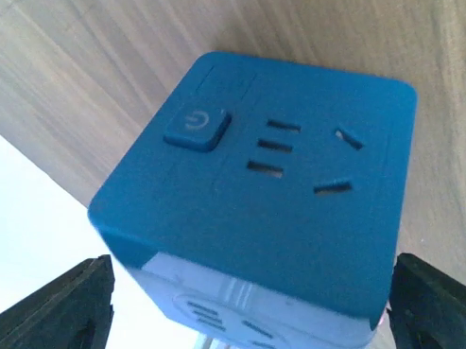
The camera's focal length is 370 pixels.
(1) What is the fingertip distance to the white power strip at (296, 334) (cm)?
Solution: roughly 2.5cm
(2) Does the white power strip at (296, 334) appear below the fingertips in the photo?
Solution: yes
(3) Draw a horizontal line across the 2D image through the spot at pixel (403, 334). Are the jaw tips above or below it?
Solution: above
